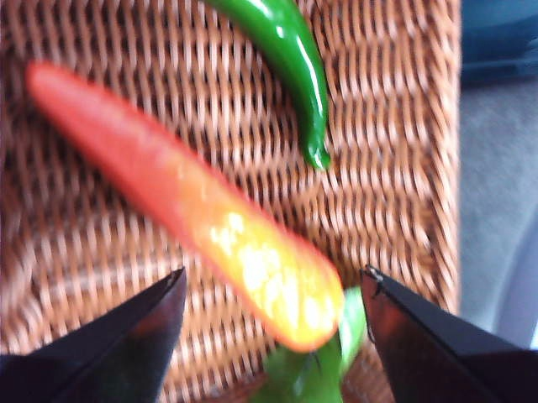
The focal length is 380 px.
Moving forward 7.9 centimeters along where it's aimed, does the hand stay short of the green pepper at column 273, row 24? Write 1 for yes and 0 for no.
=> 0
Horizontally speaking, is the carrot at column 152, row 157 right of the tool tip? Write 1 for yes and 0 for no.
=> 0
What planar nudge makes the fingers point straight at the brown wicker basket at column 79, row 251?
=> Left: 7.4 centimeters and up: 0.3 centimeters.
Tell me how to nudge the arm so it's aiming right at the green pepper at column 273, row 24.
=> Left: 0.1 centimeters and up: 8.4 centimeters.
What advance is still needed to bring the fingertips level with the brown wicker basket?
=> About 1.5 centimeters.
